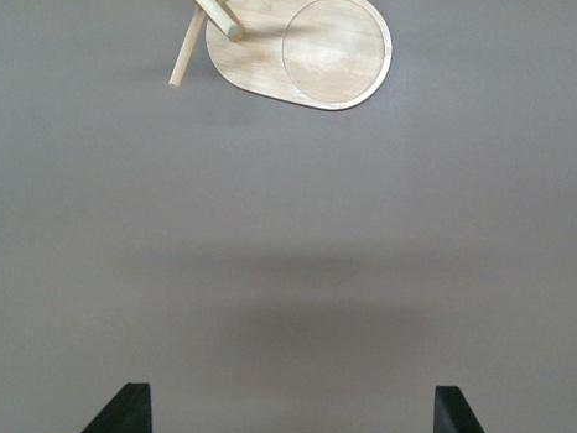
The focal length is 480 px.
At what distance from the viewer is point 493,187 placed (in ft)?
1.862

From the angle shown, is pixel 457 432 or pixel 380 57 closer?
pixel 457 432

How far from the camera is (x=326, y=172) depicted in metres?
0.587

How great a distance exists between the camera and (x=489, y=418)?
1.994 ft

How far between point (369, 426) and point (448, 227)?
0.928ft

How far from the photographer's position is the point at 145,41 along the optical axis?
58.8cm

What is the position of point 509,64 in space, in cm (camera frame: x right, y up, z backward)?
(26.2, 18.0, -54.6)

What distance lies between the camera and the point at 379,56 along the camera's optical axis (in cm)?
55.2

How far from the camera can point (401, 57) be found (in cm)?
55.9

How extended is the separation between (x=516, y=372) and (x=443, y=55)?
0.411m

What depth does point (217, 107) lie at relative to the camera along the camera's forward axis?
0.590 m

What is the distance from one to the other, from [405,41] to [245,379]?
1.540ft

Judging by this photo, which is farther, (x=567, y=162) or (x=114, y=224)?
(x=114, y=224)

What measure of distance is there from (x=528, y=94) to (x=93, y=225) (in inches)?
22.03

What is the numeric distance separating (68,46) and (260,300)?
1.279 feet

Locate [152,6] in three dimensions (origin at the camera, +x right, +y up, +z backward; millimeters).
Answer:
(-161, 251, -582)

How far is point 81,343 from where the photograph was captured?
0.651 meters

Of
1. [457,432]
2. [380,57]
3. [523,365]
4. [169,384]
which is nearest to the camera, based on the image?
[457,432]

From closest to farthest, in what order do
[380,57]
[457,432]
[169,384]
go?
[457,432] → [380,57] → [169,384]

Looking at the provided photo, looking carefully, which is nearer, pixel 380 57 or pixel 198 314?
pixel 380 57

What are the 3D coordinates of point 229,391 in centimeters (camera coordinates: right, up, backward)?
(-7.6, -23.1, -63.9)

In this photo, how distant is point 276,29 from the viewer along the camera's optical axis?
561mm

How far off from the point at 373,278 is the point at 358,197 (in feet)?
0.344
